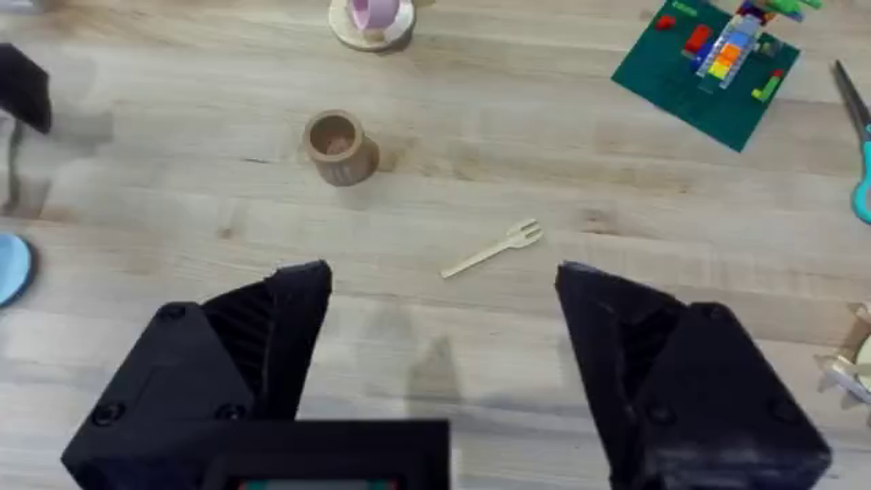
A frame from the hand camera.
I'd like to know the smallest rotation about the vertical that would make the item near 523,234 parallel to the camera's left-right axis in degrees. 29 degrees
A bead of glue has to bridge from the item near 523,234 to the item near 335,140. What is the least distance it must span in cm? 12.2cm
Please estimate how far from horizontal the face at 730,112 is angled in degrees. 2 degrees
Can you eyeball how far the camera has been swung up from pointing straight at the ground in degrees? 17 degrees
